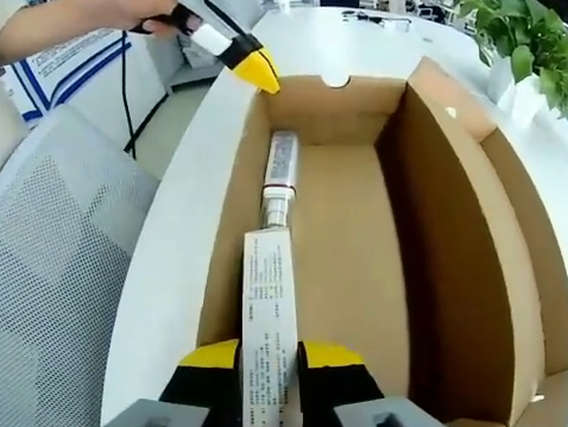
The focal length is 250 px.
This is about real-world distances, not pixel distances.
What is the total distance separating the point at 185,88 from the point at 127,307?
101.38 inches

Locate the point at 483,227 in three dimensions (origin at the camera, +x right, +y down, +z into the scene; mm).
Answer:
(119, 6, 115)

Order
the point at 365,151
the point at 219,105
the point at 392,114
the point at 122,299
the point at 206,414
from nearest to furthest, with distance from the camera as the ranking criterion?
the point at 206,414 < the point at 122,299 < the point at 392,114 < the point at 365,151 < the point at 219,105

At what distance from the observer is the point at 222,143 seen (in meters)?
0.31

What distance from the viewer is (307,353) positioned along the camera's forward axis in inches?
3.63

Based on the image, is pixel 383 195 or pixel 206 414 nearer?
pixel 206 414

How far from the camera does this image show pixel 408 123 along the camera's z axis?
0.22m

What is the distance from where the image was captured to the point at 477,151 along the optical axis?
0.22 m

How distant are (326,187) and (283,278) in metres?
0.14

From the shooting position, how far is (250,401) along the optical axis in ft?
0.28

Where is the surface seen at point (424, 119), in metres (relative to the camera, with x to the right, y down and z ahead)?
(0.124, -0.085, 0.185)

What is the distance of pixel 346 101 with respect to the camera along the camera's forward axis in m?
0.23

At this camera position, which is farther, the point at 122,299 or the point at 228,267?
the point at 122,299

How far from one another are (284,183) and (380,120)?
13.5cm

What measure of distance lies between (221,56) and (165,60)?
2418mm

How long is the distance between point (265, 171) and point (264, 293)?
137mm

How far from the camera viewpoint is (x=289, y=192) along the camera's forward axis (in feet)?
0.70

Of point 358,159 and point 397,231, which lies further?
point 358,159

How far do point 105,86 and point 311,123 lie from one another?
182.2cm

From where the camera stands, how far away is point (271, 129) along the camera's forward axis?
0.26 metres

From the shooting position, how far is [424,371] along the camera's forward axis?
137 mm

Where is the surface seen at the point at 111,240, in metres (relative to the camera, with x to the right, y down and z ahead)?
(-0.185, 0.026, 0.221)

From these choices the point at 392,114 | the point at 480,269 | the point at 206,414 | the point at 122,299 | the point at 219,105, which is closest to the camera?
the point at 206,414
